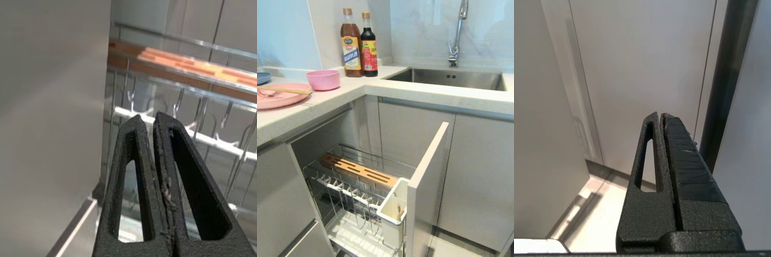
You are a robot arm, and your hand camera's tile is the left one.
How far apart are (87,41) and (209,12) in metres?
0.431

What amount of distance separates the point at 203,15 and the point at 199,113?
0.257m

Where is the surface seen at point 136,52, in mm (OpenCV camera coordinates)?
(11, -115, 588)

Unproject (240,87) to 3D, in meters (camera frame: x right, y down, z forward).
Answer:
(0.153, -0.055, 0.526)

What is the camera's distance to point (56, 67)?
1.067ft

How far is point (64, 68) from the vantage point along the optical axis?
341 millimetres

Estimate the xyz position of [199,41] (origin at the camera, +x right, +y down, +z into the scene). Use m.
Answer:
(0.136, -0.167, 0.753)

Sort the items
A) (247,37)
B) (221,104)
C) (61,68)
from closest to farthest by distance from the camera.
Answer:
(61,68) < (221,104) < (247,37)

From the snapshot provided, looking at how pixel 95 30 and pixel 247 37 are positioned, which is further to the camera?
pixel 247 37

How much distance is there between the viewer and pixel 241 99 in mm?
534

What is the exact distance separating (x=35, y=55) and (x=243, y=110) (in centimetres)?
35.5

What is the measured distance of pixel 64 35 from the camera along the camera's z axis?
1.059 ft

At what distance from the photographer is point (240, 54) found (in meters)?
0.735

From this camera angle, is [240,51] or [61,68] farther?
[240,51]

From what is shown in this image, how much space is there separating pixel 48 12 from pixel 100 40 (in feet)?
0.380

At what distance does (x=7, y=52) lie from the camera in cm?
25.6

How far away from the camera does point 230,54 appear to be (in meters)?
0.741

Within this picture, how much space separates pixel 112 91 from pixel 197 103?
13.0 cm

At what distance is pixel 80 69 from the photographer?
37.2 centimetres

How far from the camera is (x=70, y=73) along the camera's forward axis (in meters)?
0.355

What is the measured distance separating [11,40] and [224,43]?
0.568 metres

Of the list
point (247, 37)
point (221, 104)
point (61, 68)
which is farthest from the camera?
point (247, 37)

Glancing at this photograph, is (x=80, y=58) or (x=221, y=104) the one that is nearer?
(x=80, y=58)
